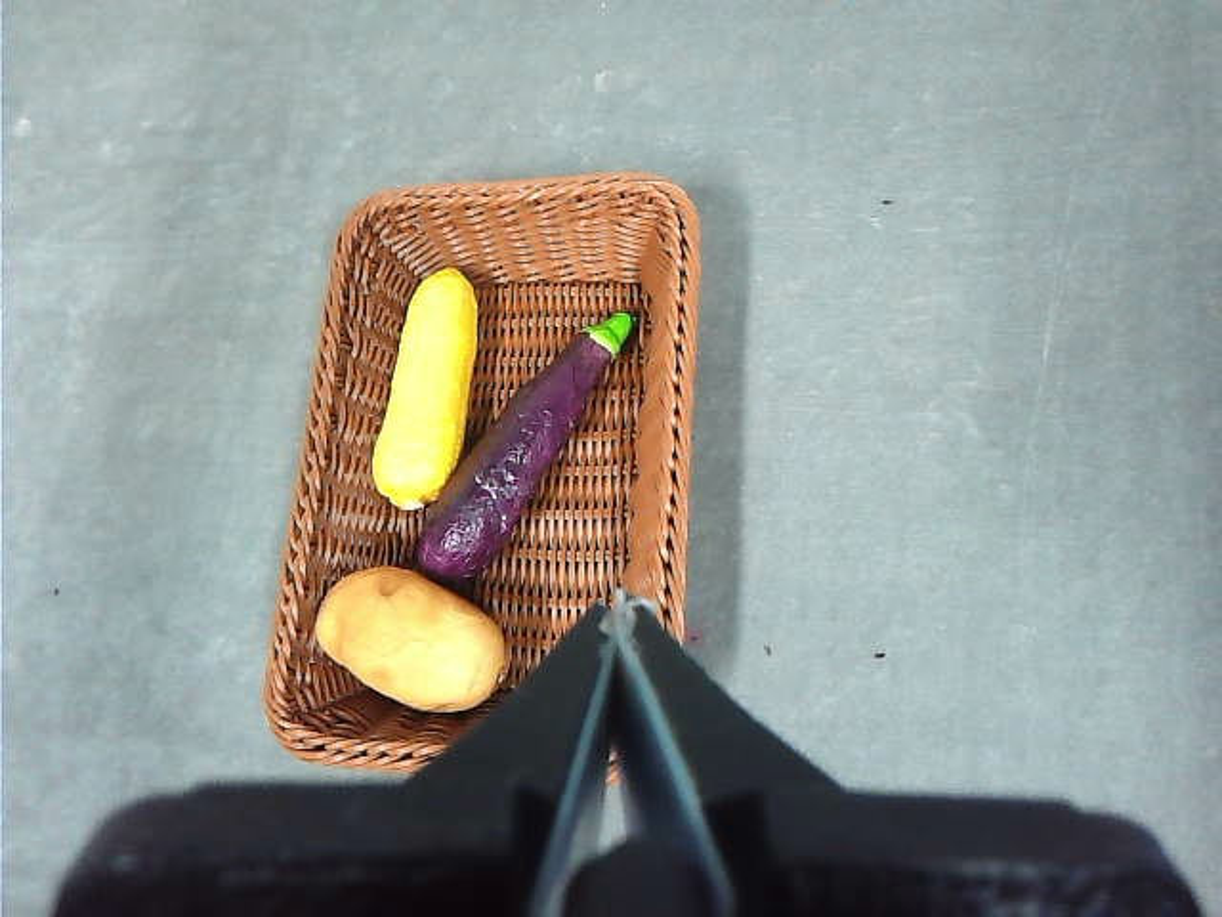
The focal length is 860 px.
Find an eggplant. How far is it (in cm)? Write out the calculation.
Location: (520, 453)
Opposite edges: (436, 577), (595, 325)
Apparent span = sqrt((595 - 436)^2 + (577 - 325)^2) = 298 px
Real span ≈ 14.9 cm
Depth = focal length * real span / apparent span = 860 * 14.9 / 298 = 43.0 cm
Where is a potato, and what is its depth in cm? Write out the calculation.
Location: (411, 640)
Opposite edges: (328, 594), (497, 687)
Apparent span = sqrt((497 - 328)^2 + (687 - 594)^2) = 193 px
Real span ≈ 9.0 cm
Depth = focal length * real span / apparent span = 860 * 9.0 / 193 = 40.1 cm
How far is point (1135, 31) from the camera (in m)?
0.48
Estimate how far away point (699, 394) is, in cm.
46.7
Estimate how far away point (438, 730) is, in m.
0.40
